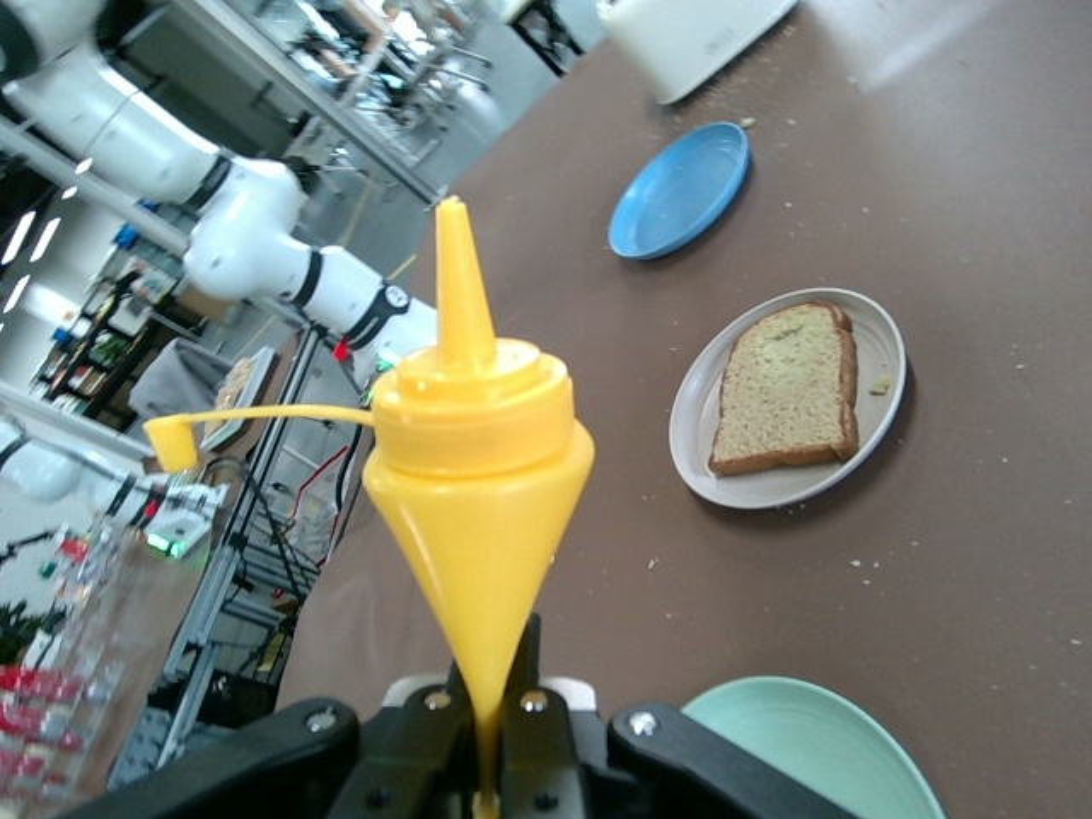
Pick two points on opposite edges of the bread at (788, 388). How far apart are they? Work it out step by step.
True span ≈ 11.2 cm
Edge pixels: (720, 388), (855, 388)
Span in the image = 855 − 720 = 135 px
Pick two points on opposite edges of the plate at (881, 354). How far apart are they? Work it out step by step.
True span ≈ 19.4 cm
Edge pixels: (679, 473), (896, 328)
Span in the image = √((896 − 679)² + (473 − 328)²) = 261 px
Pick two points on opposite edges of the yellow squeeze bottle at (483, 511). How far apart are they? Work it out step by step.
True span ≈ 3.6 cm
Edge pixels: (364, 479), (562, 533)
Span in the image = √((562 − 364)² + (533 − 479)²) = 205 px
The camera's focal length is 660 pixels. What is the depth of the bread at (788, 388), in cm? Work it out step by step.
Distance = focal length × true span / span in the image = 660 × 11.2 / 135 = 54.8 cm
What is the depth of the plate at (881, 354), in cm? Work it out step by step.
Distance = focal length × true span / span in the image = 660 × 19.4 / 261 = 49.1 cm
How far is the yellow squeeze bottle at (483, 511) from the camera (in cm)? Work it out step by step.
Distance = focal length × true span / span in the image = 660 × 3.6 / 205 = 11.6 cm
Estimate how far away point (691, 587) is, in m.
0.510
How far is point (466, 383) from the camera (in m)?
0.111
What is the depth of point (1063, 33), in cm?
52.6
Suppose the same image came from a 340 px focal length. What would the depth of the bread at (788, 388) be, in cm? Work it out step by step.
Distance = focal length × true span / span in the image = 340 × 11.2 / 135 = 28.2 cm
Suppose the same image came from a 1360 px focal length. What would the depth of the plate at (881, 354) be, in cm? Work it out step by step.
Distance = focal length × true span / span in the image = 1360 × 19.4 / 261 = 101.1 cm
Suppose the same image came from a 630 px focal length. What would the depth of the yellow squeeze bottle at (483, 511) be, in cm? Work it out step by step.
Distance = focal length × true span / span in the image = 630 × 3.6 / 205 = 11.1 cm
